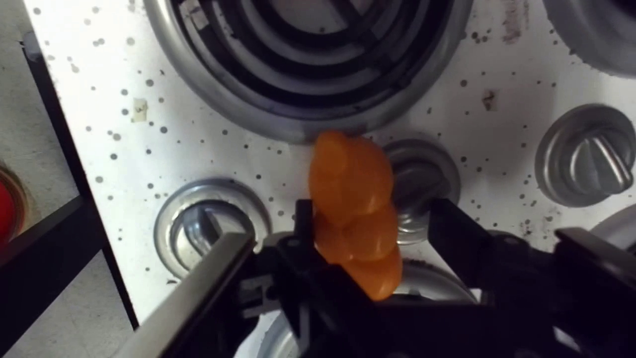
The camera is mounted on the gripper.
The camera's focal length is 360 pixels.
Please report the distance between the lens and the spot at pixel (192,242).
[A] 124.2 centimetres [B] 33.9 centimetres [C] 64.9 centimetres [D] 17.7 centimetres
[D] 17.7 centimetres
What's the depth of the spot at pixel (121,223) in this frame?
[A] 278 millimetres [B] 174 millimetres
[B] 174 millimetres
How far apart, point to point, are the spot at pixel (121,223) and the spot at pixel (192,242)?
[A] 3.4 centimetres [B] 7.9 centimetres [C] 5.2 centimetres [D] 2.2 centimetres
[A] 3.4 centimetres
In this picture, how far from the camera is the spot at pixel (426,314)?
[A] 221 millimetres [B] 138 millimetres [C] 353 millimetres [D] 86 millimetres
[D] 86 millimetres
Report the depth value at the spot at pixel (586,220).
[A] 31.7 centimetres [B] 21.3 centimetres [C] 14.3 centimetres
[B] 21.3 centimetres
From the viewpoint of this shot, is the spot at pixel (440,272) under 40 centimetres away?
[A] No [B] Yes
[B] Yes
